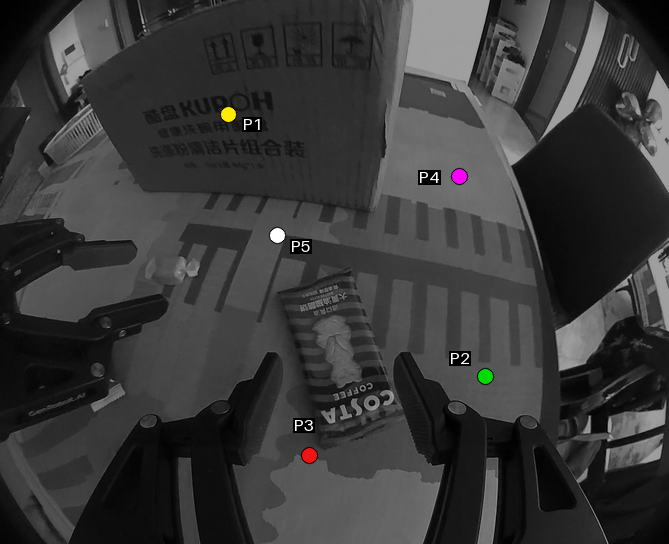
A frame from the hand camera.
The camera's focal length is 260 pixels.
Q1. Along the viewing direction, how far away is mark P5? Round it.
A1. That's 0.17 m.

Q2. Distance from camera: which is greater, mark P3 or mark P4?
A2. mark P4

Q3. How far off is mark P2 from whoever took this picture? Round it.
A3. Approximately 0.13 m.

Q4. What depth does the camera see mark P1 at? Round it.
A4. Approximately 0.11 m.

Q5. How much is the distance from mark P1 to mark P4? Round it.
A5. It comes to 0.20 m.

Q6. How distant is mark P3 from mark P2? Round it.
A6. I get 0.11 m.

